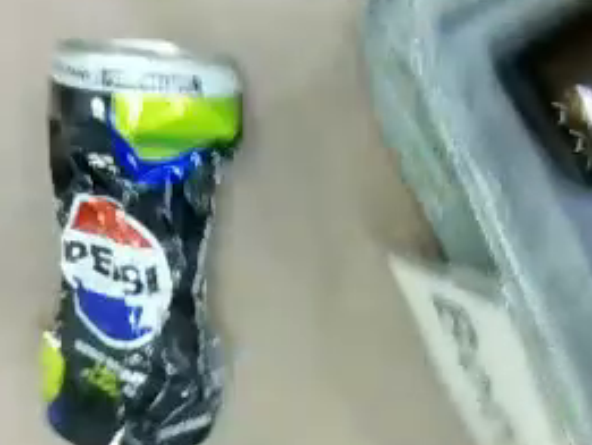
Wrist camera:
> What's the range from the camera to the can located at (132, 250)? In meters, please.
0.234
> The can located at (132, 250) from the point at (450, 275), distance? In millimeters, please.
92
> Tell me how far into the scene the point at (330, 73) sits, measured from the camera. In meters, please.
0.267
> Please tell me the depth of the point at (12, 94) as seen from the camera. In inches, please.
10.4
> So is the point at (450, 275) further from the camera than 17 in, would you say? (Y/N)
N
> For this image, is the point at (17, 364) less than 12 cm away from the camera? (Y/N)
N
